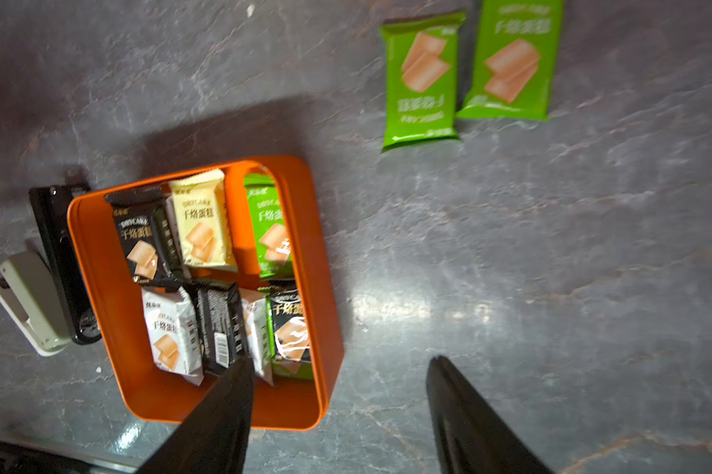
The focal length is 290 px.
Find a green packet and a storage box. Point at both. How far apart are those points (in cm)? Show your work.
Green packet: at (420, 43), depth ≈ 18.2 cm
Storage box: at (158, 396), depth ≈ 25.9 cm
Gap across the image ≈ 33.3 cm
Depth gap = 25.9 - 18.2 = 7.7 cm
Total distance = √(gap across the image² + depth gap²) = √(33.3² + 7.7²) = 34.2 cm
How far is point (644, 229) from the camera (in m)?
0.184
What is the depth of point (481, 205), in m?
0.204
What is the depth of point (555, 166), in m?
0.189
